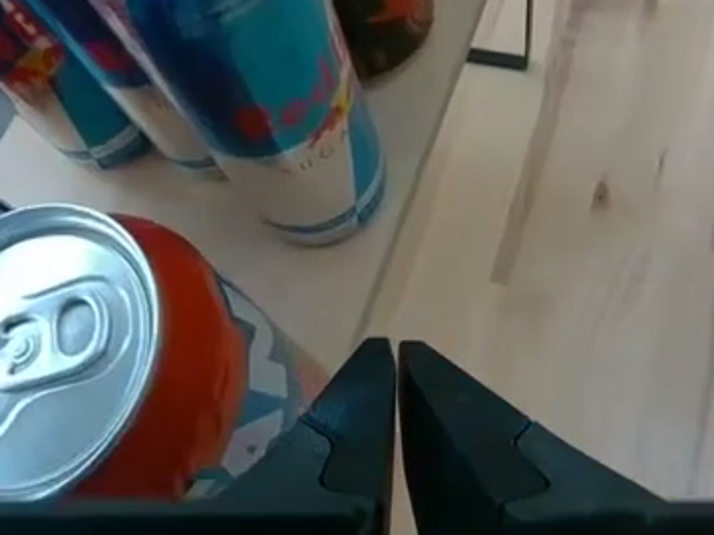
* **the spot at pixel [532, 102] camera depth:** 41 cm.
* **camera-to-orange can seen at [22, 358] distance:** 11 cm.
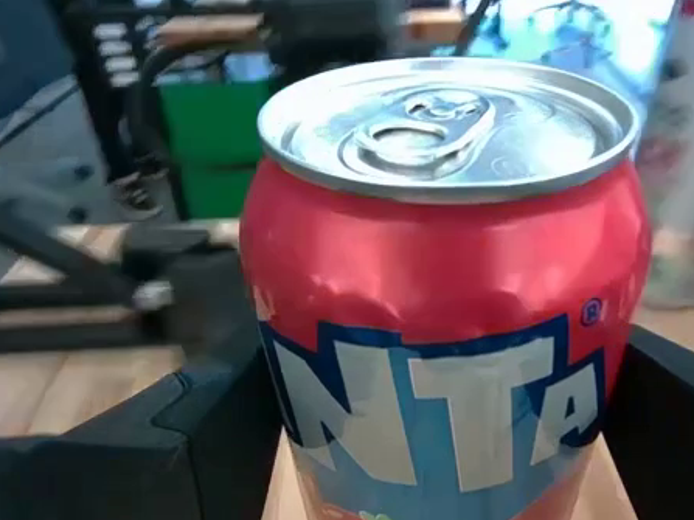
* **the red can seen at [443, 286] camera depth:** 6 cm.
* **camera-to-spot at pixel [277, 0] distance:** 22 cm.
